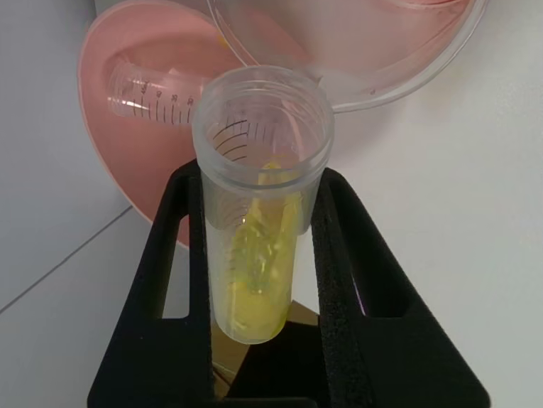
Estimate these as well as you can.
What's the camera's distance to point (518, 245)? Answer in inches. 10 inches
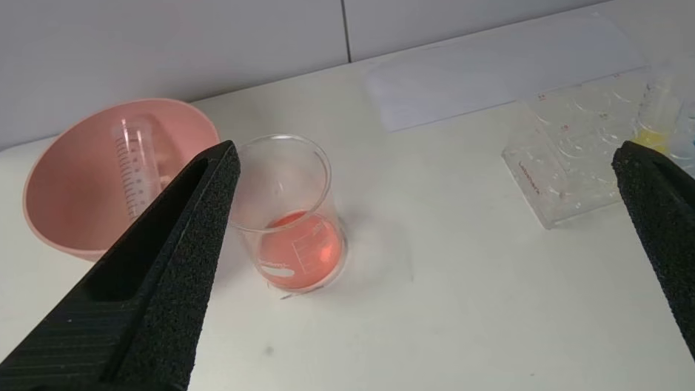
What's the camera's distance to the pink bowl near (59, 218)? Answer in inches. 16 inches
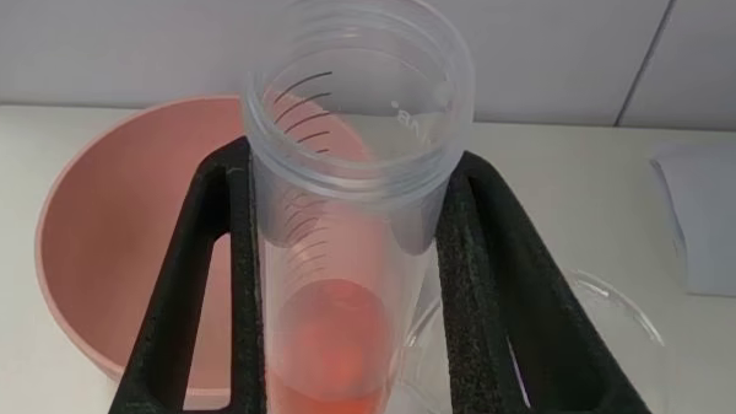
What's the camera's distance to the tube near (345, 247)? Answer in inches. 5 inches
